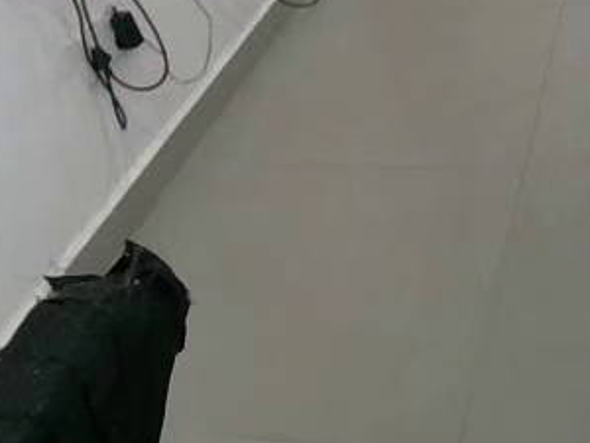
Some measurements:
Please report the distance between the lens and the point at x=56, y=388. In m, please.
0.072
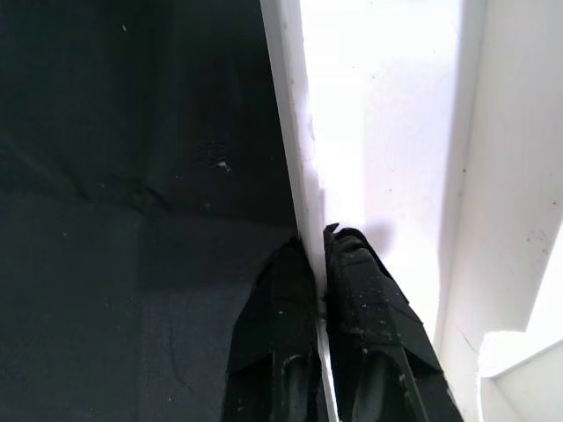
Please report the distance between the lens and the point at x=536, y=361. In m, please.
0.196
